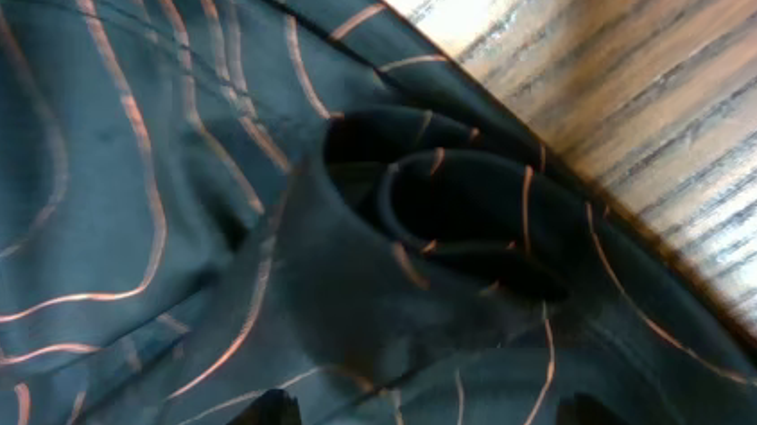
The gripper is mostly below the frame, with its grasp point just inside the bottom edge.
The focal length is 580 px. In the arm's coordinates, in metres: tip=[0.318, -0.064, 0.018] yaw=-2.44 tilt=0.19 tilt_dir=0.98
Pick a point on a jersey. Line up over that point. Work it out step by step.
Jersey: pixel (449, 221)
Where the gripper would land: (445, 333)
Offset right in the picture: about -0.001 m
Offset up in the picture: about 0.024 m
Picture right, in the arm's axes = (cos(yaw), sin(yaw)) = (cos(-2.44), sin(-2.44)) = (-0.764, -0.645)
Picture up, in the arm's axes = (-sin(yaw), cos(yaw)) = (0.645, -0.764)
Move = offset right * picture right + offset up * picture up = -0.001 * (-0.764, -0.645) + 0.024 * (0.645, -0.764) = (0.016, -0.018) m
Target = tip + move = (0.318, -0.064) + (0.016, -0.018) = (0.334, -0.082) m
Distance to move = sqrt(0.016^2 + (-0.018)^2) = 0.024 m
Already lined up (within 0.02 m)? 0.024 >= 0.02, so no
